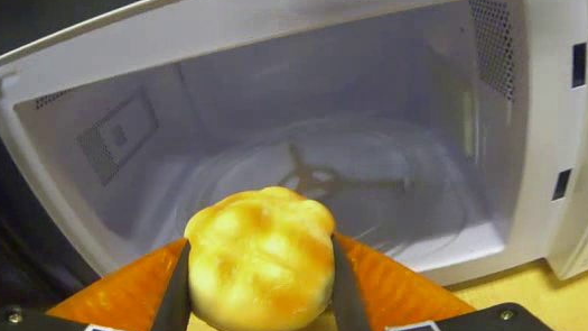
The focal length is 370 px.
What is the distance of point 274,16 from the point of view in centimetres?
12.2

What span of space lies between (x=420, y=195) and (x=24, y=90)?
0.276 metres

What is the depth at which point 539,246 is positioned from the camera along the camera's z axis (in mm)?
202

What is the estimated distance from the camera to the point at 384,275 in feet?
0.379

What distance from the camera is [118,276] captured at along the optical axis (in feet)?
0.356

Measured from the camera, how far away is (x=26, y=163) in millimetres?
170

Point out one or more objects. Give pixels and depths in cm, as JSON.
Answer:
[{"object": "bun", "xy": [261, 261], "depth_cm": 12.3}]

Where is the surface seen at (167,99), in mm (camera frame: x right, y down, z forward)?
(-132, -76, 361)

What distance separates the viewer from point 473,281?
9.17 inches

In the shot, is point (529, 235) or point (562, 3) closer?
point (562, 3)

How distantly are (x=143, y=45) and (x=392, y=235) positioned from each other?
20.8cm

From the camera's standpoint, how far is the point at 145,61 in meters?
0.139

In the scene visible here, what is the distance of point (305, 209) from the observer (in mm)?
148

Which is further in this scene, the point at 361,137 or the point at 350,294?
the point at 361,137

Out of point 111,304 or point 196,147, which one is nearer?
point 111,304

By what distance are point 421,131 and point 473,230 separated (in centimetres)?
14.6

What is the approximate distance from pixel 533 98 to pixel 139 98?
31.5 centimetres

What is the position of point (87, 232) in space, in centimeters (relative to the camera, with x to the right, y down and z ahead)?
(-12.6, 5.4, 20.2)
